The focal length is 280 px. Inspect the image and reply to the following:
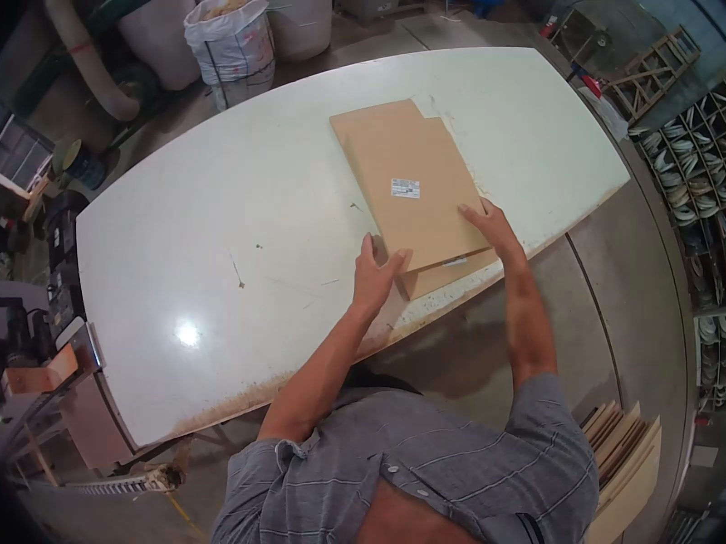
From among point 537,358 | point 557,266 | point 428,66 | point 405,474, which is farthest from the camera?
point 557,266

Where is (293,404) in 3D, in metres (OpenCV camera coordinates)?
(-0.110, 0.208, 0.396)

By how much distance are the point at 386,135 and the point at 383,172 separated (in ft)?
0.368

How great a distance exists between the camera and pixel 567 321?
148.2 cm

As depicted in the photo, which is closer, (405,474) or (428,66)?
(405,474)

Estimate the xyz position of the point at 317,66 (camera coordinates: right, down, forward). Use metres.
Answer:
(-0.420, -1.767, 1.920)

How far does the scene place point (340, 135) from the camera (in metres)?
0.643

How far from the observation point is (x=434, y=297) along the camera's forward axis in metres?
0.599

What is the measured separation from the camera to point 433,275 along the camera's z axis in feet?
1.940

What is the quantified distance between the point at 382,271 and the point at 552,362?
343mm

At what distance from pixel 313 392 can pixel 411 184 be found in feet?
1.460

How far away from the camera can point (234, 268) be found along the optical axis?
0.594m

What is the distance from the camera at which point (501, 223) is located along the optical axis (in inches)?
20.17

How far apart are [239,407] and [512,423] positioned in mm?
533

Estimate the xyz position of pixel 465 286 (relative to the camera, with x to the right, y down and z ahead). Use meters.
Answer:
(0.234, 0.035, 0.613)

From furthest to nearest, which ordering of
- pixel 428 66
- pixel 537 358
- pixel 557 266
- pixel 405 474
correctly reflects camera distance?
pixel 557 266, pixel 428 66, pixel 537 358, pixel 405 474

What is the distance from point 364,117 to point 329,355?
0.582 meters

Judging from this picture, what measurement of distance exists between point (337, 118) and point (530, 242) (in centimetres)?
60.3

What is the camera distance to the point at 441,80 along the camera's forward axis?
0.718m

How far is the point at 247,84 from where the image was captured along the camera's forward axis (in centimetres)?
143.5

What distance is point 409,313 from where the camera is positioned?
593 millimetres

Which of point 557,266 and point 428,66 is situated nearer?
point 428,66
